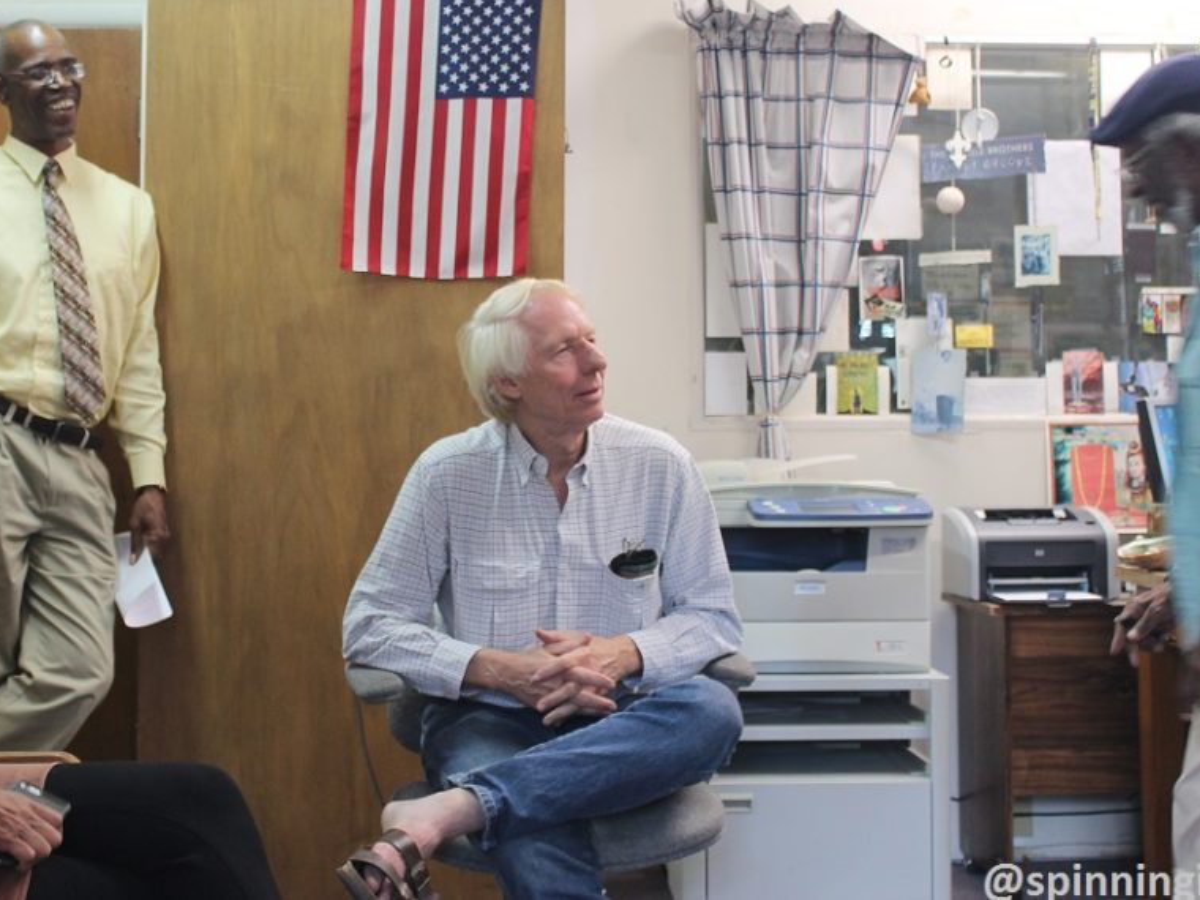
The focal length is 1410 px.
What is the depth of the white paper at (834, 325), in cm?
401.6
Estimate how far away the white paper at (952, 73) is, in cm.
405.1
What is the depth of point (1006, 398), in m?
4.008
